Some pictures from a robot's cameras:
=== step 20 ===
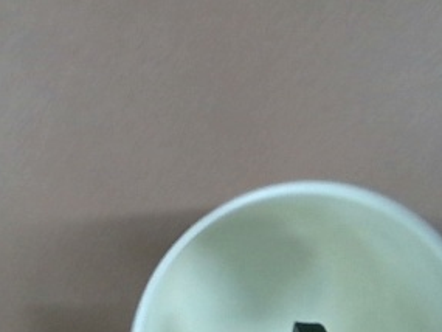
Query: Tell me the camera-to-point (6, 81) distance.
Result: Approximately 209 mm.
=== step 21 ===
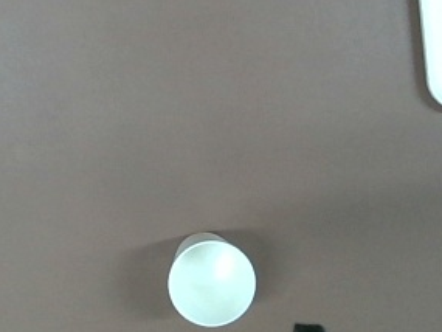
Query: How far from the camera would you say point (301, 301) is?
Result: I'd estimate 639 mm.
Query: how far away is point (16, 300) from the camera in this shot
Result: Somewhere near 605 mm.
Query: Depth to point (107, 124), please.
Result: I'd say 597 mm.
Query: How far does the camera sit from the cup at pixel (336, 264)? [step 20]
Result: 213 mm.
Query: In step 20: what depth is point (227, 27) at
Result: Close to 217 mm.
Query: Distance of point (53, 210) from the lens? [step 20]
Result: Its depth is about 211 mm.
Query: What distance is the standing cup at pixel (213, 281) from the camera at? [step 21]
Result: 539 mm or so.
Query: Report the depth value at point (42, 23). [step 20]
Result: Maybe 210 mm.
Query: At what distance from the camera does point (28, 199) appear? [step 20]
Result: About 210 mm.
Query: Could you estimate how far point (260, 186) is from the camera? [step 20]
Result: Roughly 218 mm from the viewpoint.
